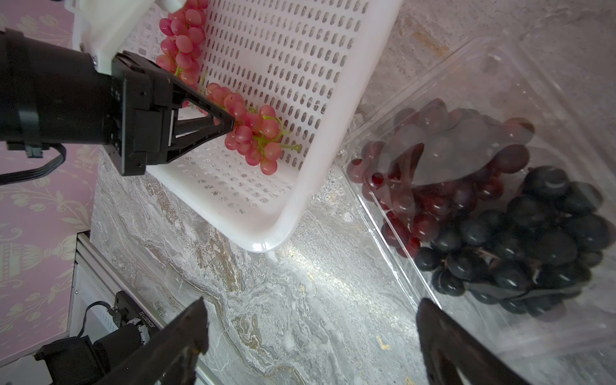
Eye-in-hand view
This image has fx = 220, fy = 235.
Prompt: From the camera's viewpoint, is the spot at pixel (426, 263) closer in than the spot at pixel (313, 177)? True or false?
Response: False.

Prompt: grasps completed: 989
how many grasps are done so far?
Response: 989 grasps

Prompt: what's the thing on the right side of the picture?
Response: It's a clear plastic container holding dark red and black grapes.

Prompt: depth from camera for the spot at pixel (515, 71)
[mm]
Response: 170 millimeters.

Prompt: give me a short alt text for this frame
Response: A robot gripper reaches over pink grapes in a white slotted basket, next to a clear container of darker grapes.

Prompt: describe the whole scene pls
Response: A black gripper arm comes in from the left over a white slotted basket with pink grapes in it. To the right, a clear plastic container holds dark red and near-black grapes. Both sit on a grey marble-patterned surface, with a pink patterned covering along the left edge and another black device at the lower left.

